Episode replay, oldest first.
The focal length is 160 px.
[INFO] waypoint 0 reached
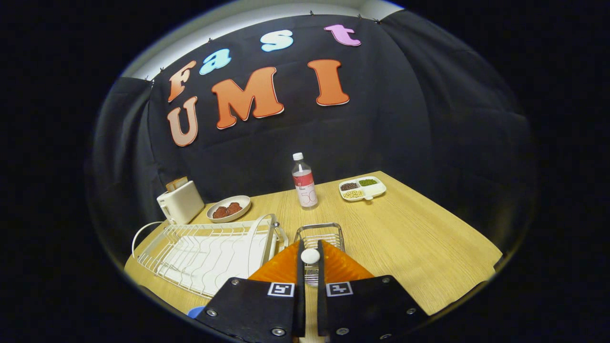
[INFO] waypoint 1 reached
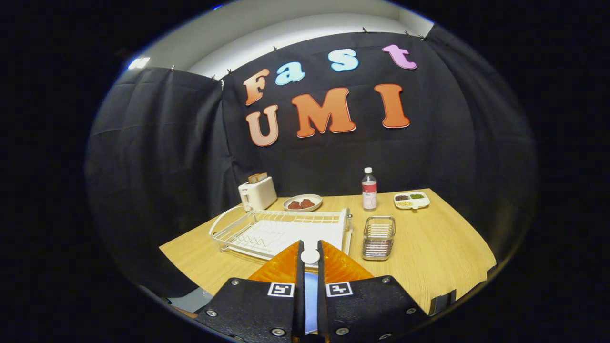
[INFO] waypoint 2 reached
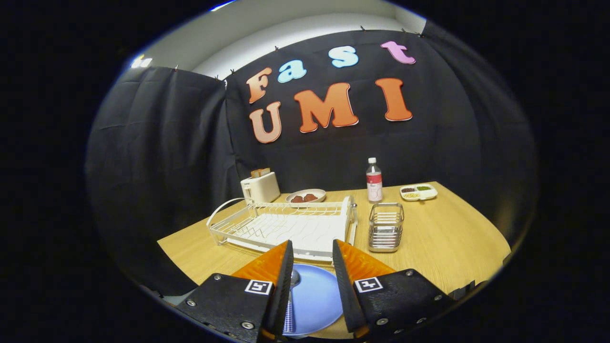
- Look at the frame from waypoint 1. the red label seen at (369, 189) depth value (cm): 54.2
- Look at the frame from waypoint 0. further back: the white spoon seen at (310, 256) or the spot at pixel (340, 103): spot at pixel (340, 103)
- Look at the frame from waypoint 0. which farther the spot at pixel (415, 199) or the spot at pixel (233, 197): spot at pixel (233, 197)
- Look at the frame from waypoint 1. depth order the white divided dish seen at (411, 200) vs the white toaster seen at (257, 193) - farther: white toaster
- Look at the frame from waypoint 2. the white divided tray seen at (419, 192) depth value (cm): 49.2
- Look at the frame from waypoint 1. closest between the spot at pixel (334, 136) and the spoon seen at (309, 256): spoon seen at (309, 256)
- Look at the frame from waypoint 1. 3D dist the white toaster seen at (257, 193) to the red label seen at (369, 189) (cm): 49.5
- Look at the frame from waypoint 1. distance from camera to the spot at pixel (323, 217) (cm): 57.9
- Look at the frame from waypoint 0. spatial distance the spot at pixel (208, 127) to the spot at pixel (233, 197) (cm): 43.4
